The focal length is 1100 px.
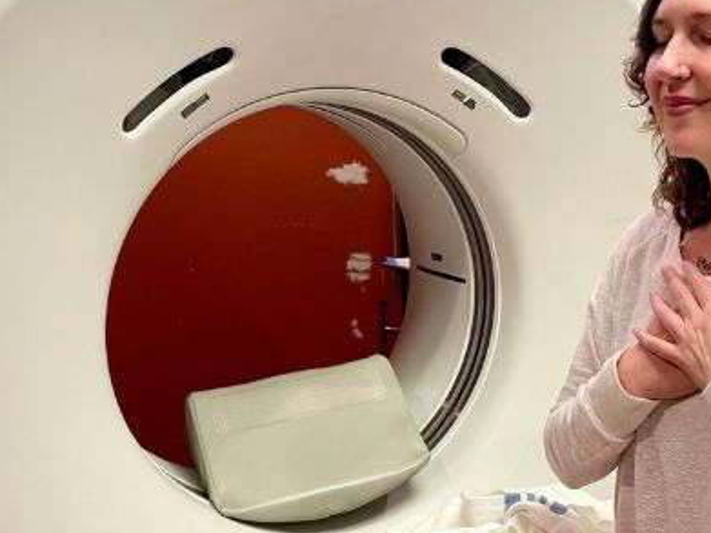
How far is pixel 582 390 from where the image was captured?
1113mm

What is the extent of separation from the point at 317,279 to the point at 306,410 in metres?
0.86

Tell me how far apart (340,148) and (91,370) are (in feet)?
3.78

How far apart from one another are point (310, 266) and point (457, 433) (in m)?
0.83

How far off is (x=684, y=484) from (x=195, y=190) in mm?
1475

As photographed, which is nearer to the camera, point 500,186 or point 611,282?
point 611,282

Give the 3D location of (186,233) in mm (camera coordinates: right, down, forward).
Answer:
(-342, -67, 2311)

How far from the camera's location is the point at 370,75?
1.48m

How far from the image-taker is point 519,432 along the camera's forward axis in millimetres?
1613

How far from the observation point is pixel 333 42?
1429 mm

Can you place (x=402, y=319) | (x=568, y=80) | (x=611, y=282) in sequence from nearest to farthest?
(x=611, y=282)
(x=568, y=80)
(x=402, y=319)

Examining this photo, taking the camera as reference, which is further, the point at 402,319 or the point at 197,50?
the point at 402,319

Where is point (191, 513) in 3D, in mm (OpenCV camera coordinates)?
(-208, 318, 1449)

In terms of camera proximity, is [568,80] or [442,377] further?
[442,377]

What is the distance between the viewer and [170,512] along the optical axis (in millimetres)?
1418

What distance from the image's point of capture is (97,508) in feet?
4.39

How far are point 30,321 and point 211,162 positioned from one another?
41.4 inches

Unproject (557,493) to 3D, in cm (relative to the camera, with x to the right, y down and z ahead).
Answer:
(28, 32, 151)

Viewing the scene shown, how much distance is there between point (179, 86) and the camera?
1.37 meters

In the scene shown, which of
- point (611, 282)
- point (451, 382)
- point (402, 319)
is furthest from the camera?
point (402, 319)

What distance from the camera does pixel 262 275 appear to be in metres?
2.40

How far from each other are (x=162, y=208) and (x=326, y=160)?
0.36m

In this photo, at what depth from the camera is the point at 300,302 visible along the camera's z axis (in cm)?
245
